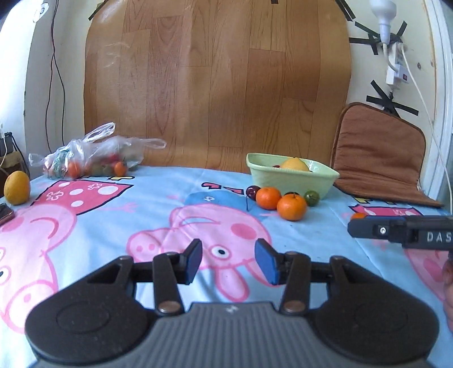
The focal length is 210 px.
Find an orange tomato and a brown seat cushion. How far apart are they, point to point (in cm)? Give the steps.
Orange tomato: at (268, 197), depth ≈ 30.0 cm
Brown seat cushion: at (378, 152), depth ≈ 48.8 cm
Difference in the image plane ≈ 38.7 cm
Depth difference = 48.8 − 30.0 = 18.8 cm
Straight-line distance = √(difference in the image plane² + depth difference²) = √(38.7² + 18.8²) = 43.0 cm
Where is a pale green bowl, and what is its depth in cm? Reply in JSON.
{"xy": [286, 180], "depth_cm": 34.2}
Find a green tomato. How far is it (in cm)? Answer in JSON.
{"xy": [312, 197], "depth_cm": 32.5}
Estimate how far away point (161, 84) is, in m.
0.473
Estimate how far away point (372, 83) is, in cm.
43.5
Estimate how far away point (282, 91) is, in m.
0.459
